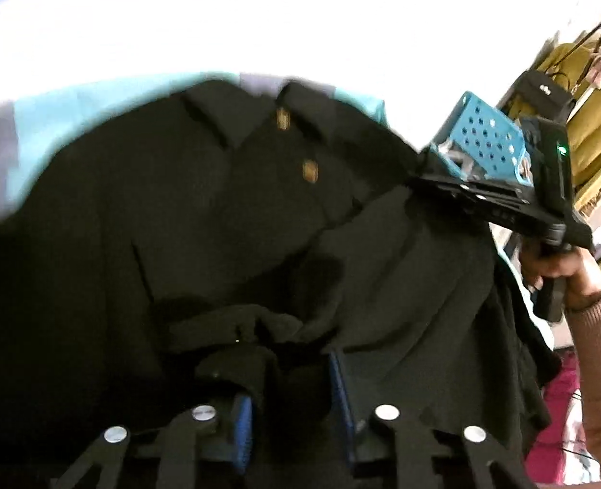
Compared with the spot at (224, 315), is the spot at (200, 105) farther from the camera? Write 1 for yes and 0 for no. 1
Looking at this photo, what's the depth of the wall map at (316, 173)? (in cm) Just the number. Not in view.
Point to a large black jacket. (206, 222)
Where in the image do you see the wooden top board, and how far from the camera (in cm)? Not in view.
